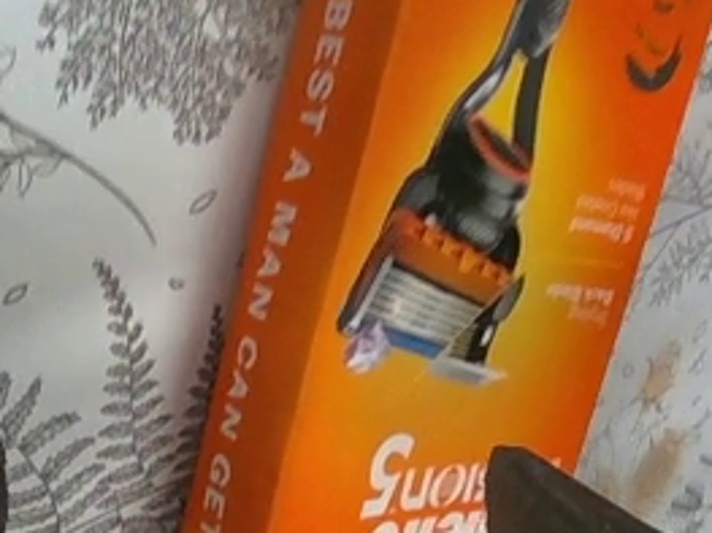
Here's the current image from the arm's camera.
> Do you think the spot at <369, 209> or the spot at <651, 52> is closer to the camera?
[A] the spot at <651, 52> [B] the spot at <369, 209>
B
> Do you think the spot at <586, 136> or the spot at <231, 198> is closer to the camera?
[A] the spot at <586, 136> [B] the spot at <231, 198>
B
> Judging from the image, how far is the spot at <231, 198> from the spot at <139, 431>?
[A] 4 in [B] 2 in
B
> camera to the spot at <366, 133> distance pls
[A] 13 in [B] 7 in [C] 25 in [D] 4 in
B
